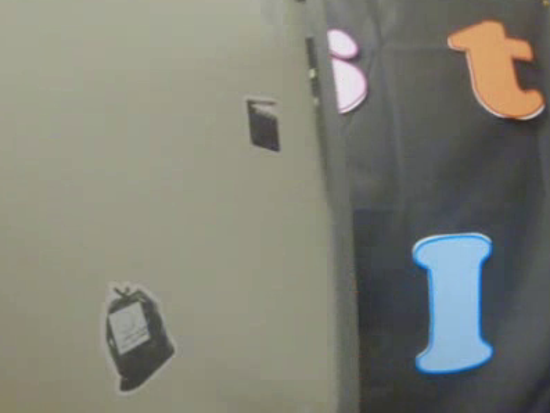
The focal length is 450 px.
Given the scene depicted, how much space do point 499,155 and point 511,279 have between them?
24.0 centimetres

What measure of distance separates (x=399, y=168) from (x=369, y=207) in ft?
0.299

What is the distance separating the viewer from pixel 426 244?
2.354 feet

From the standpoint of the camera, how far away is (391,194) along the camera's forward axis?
0.736 meters

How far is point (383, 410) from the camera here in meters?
0.707

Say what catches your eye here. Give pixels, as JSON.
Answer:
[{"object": "dark sticker", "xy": [137, 337]}, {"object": "grey shoe cabinet door", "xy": [39, 197]}]

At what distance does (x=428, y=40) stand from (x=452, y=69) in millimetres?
76

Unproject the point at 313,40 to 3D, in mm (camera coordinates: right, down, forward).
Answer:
(31, -159, 354)

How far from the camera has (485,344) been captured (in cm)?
68.2

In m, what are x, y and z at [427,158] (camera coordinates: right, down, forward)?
(0.250, -0.099, 0.728)

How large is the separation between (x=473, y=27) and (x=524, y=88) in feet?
0.523

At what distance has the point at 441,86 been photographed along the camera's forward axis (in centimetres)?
73.2

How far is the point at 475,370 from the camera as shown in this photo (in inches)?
26.80

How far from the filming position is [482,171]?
0.709m

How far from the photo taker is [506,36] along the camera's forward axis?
71.6cm
